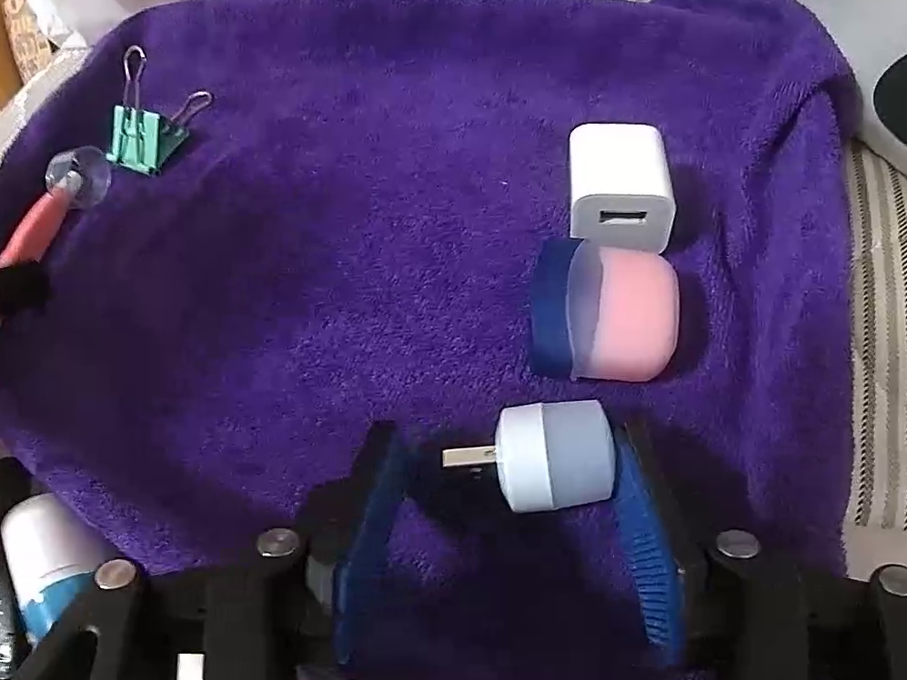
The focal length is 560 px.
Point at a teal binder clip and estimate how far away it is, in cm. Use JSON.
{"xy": [143, 140], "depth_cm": 19.6}
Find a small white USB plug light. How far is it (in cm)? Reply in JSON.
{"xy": [557, 458], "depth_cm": 10.6}
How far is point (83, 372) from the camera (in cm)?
15.1
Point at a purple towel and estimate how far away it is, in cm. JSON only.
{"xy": [352, 240], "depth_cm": 17.0}
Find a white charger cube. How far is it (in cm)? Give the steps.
Pixel: (620, 185)
Edge pixels: (570, 188), (672, 188)
Size in the image = 672 - 570 = 102 px
Real size ~ 2.6 cm
Depth = focal length * real size / size in the image = 560 * 2.6 / 102 = 14.3 cm
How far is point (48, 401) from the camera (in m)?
0.145
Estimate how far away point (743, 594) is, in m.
0.065
